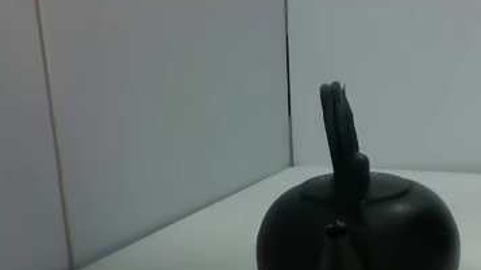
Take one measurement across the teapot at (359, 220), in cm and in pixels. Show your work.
Physical size: about 12.2 cm
Opposite edges: (287, 189), (458, 263)
Size in the image = sqrt((458 - 287)^2 + (263 - 189)^2) = 186 px
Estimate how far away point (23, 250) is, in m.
0.652
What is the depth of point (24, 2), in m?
0.623
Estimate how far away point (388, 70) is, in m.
0.927
